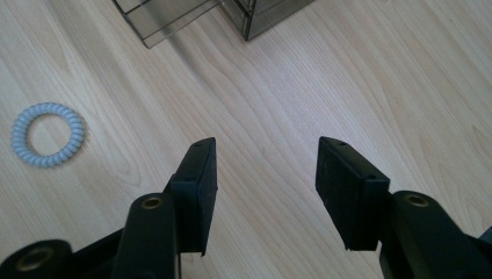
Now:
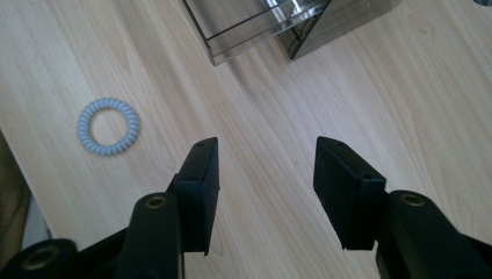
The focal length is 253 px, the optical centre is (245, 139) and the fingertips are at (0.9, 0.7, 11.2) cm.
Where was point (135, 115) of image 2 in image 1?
[78, 118]
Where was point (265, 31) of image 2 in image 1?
[205, 3]
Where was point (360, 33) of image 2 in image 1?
[317, 6]
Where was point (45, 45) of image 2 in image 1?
out of view
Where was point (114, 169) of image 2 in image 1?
[59, 180]
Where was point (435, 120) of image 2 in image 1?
[407, 89]
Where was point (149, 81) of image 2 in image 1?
[91, 81]
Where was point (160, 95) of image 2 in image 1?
[106, 94]
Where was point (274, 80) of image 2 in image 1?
[230, 65]
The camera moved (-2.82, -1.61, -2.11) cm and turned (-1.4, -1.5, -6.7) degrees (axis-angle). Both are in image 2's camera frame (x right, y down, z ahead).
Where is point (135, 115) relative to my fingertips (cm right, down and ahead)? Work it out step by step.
Match in image 1: (78, 118)
Lens distortion: small
With the camera's turn undone = (78, 118) rotated by (1.4, 1.5, 6.7) degrees = (91, 93)
Parallax in x = 91 - 135 = -44 px
Pixels from centre = 91 - 245 = -154 px
Depth = (focal length · move right - pixels from centre · move ahead) / parallax = (253 · (-2.82) - (-154) · (-2.11)) / (-44) = (-713.46 - 324.94) / (-44) = -1038.4 / (-44) = 23.6 cm
Right of the camera = (x - centre x) · depth / focal length = (135 - 245) · 23.6 / 253 = -10.3 cm
Down from the camera = (y - centre y) · depth / focal length = (115 - 139) · 23.6 / 253 = -2.2 cm
Offset = (right, down, depth) - fingertips = (-10.3, -2.2, 23.6) - (0.9, 0.7, 11.2) = (-11.2, -2.9, 12.4) cm
Between the fingers? no
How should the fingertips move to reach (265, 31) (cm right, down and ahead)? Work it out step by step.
Match in image 1: (205, 3)
Lens distortion: small
With the camera's turn undone = (205, 3) rotated by (1.4, 1.5, 6.7) degrees = (228, -8)
Parallax in y = -8 - 31 = -39 px
Pixels from centre = -8 - 139 = -147 px
Depth = (focal length · move down - pixels from centre · move ahead) / parallax = (253 · (-1.61) - (-147) · (-2.11)) / (-39) = (-407.33 - 310.17) / (-39) = -717.5 / (-39) = 18.4 cm
Right of the camera = (x - centre x) · depth / focal length = (265 - 245) · 18.4 / 253 = 1.5 cm
Down from the camera = (y - centre y) · depth / focal length = (31 - 139) · 18.4 / 253 = -7.9 cm
Offset = (right, down, depth) - fingertips = (1.5, -7.9, 18.4) - (0.9, 0.7, 11.2) = (0.6, -8.6, 7.2) cm
Between the fingers? no
